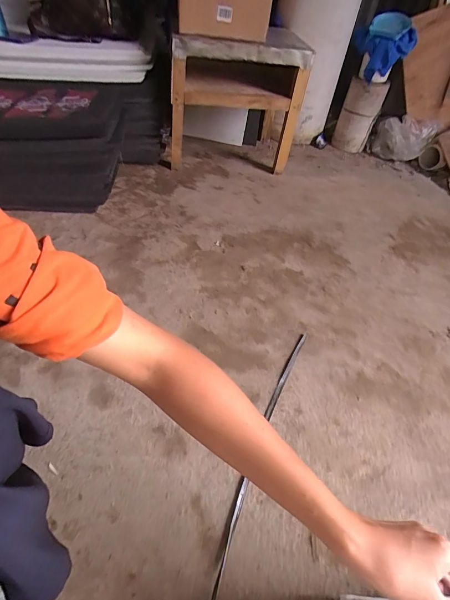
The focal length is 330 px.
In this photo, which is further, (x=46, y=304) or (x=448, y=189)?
(x=448, y=189)

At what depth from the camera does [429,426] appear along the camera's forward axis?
0.615 metres

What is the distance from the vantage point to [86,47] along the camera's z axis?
1032 mm

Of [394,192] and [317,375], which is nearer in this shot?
[317,375]

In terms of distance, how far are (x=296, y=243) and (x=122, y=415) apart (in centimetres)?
63.8

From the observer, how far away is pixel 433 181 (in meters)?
1.351

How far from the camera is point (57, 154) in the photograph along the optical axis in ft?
2.966

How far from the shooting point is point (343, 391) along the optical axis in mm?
648

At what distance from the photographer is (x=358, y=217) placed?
1.068 metres

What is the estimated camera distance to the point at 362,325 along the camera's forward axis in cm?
76.1

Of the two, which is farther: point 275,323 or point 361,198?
point 361,198

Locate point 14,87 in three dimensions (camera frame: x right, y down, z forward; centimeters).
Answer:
(-62.2, -62.7, 97.3)

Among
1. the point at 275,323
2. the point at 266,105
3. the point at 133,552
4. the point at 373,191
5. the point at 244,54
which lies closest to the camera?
the point at 133,552

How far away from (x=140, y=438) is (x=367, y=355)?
48.5 centimetres

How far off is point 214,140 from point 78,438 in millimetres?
1240

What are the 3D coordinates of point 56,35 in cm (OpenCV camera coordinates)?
(-52.2, -81.8, 102.0)

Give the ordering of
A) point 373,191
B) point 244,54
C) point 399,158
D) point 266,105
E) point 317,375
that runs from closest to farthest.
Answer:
point 317,375 < point 244,54 < point 266,105 < point 373,191 < point 399,158

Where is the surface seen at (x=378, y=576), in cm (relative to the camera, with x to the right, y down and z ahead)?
(11.3, 20.3, 24.3)

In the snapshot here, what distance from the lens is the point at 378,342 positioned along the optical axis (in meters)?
0.728

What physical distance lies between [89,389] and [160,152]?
0.889 meters

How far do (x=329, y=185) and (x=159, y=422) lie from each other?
99.4 cm

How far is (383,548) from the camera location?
250 mm

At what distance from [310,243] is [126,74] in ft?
2.546
